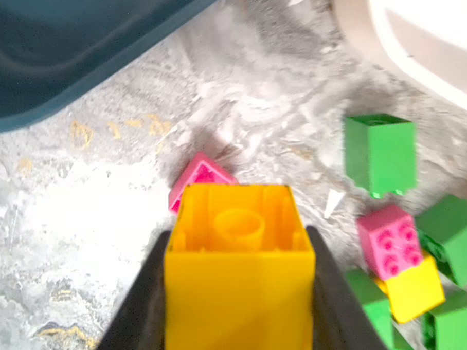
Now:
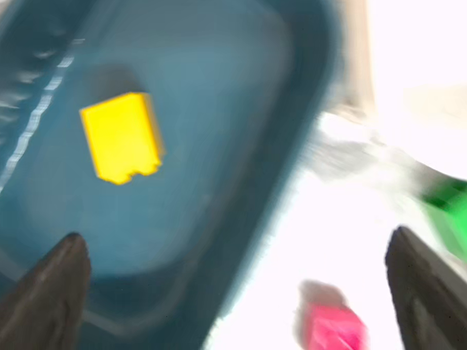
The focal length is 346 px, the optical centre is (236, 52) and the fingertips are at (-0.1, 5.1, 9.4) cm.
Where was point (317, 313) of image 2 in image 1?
[200, 158]
